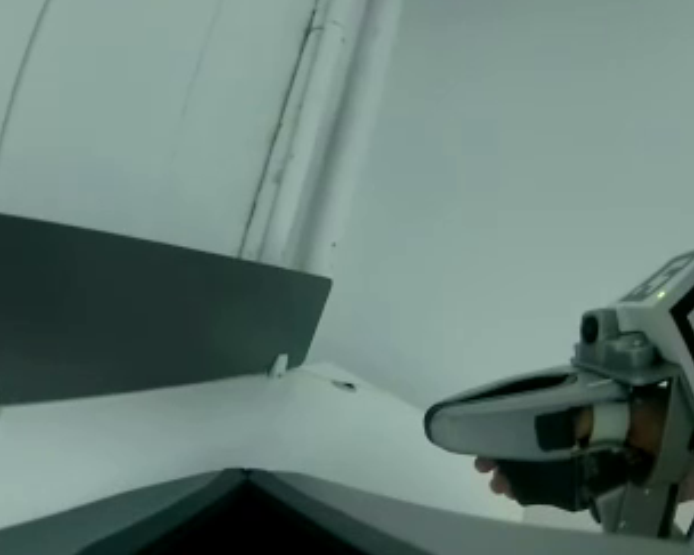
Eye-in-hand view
**Question:** Depth of pixel (277,359) from the viewer (centimeters)?
**Answer:** 75.5 cm

**Question:** Looking at this photo, what's the depth of pixel (268,211) (centimeters)?
**Answer:** 71.5 cm

**Question:** Give me the range from the camera to pixel (535,517). Answer in centimeters.
**Answer:** 81.9 cm

**Question:** Distance of pixel (252,192) from the lens (centimeters)?
**Answer:** 72.5 cm

**Question:** Camera-to-pixel (113,138) range (centimeters)?
**Answer:** 42.1 cm

